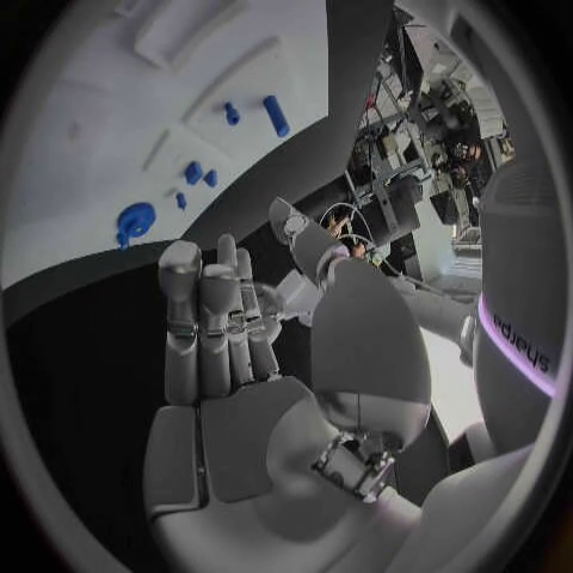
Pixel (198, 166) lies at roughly 0.171 m from the camera.
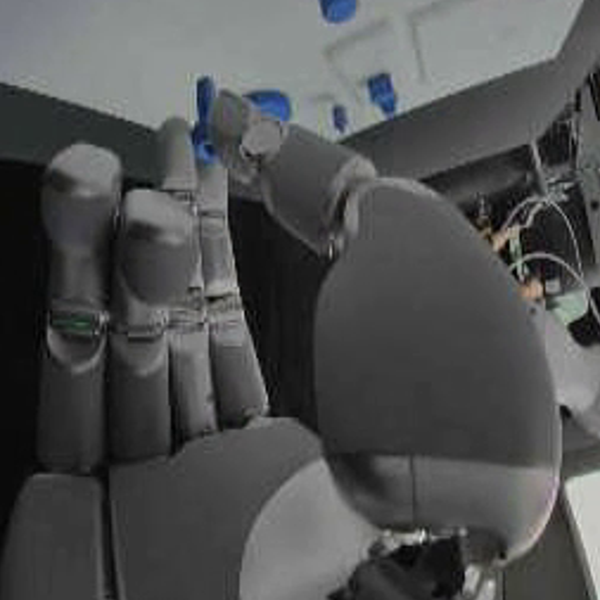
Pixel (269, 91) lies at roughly 0.244 m from the camera.
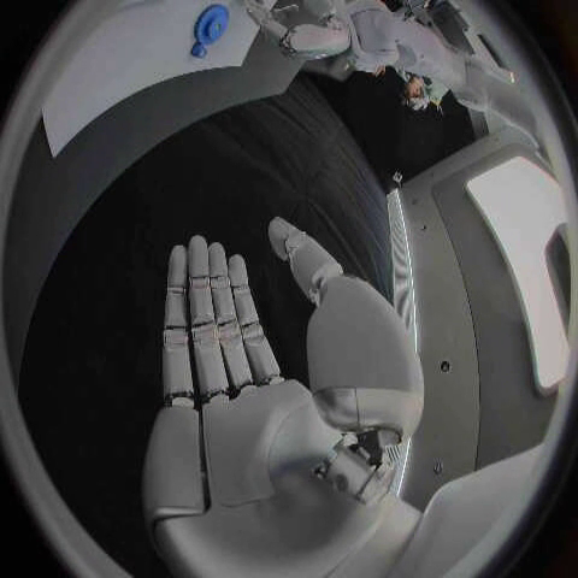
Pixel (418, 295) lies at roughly 1.601 m from the camera.
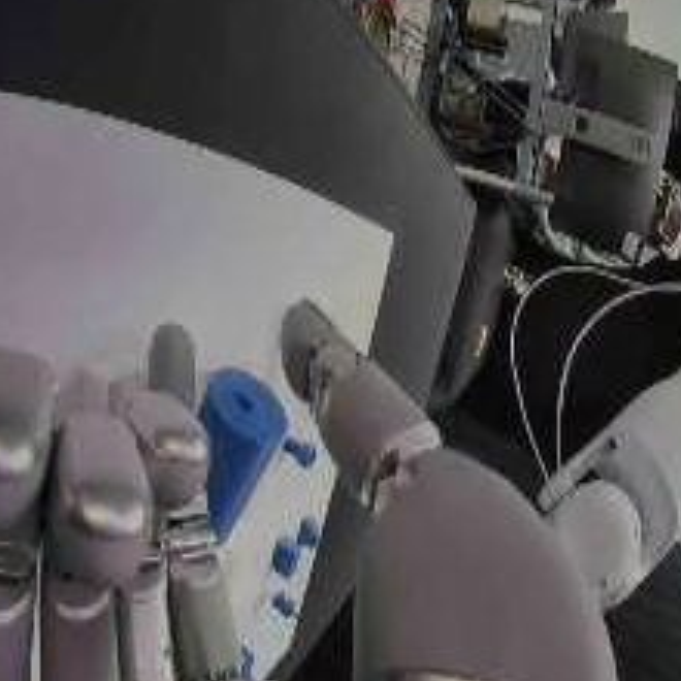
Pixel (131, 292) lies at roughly 0.133 m from the camera.
